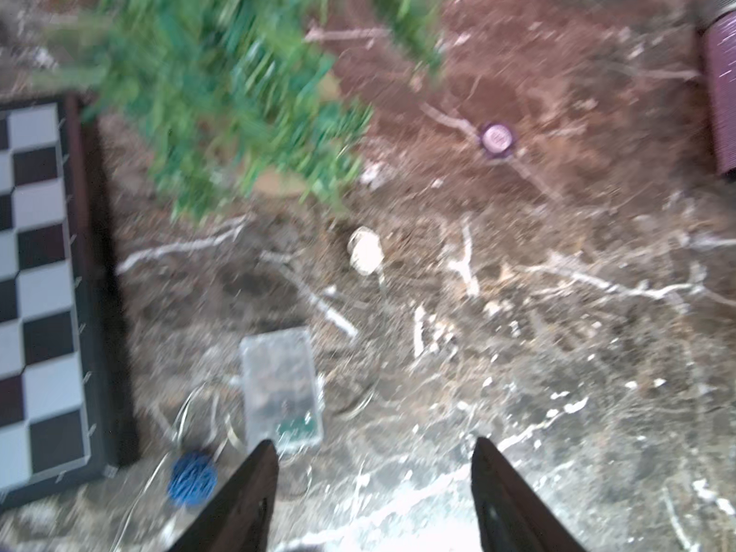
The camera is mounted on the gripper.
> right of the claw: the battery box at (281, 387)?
No.
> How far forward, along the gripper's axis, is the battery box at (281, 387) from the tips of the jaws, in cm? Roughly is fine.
Approx. 11 cm.
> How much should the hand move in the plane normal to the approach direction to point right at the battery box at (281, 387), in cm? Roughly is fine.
Left by 7 cm / down by 9 cm.
